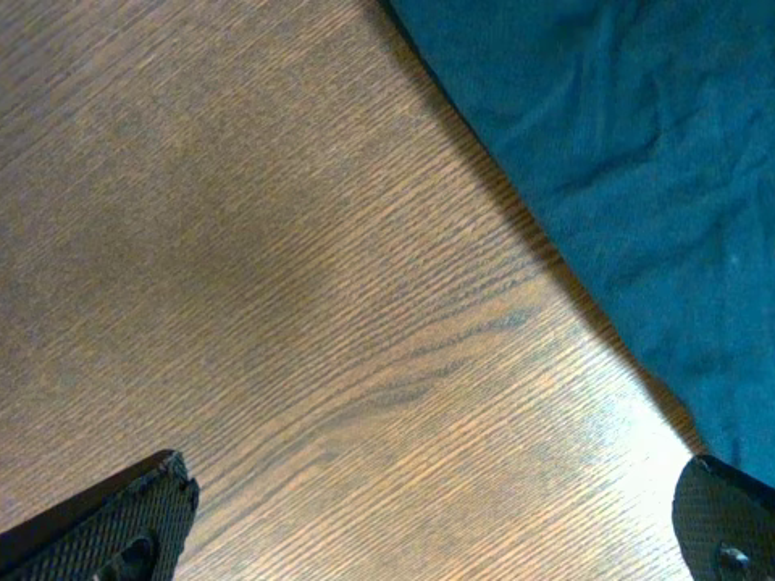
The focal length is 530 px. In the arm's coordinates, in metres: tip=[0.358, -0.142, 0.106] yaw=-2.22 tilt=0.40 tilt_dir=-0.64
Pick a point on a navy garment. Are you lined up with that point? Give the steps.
Navy garment: at (716, 136)
Where the gripper would land: (435, 366)
Gap right in the picture ~ 0.100 m
Gap up in the picture ~ 0.086 m
Picture right, in the arm's axes = (cos(yaw), sin(yaw)) = (cos(-2.22), sin(-2.22)) = (-0.605, -0.797)
Picture up, in the arm's axes = (-sin(yaw), cos(yaw)) = (0.797, -0.605)
Move = gap right * picture right + gap up * picture up = 0.100 * (-0.605, -0.797) + 0.086 * (0.797, -0.605) = (0.008, -0.132) m
New position = tip + move = (0.358, -0.142) + (0.008, -0.132) = (0.366, -0.274) m
Distance to move = sqrt(0.008**2 + (-0.132)**2) = 0.132 m
Lined up (within 0.02 m)? 0.132 >= 0.02, so no
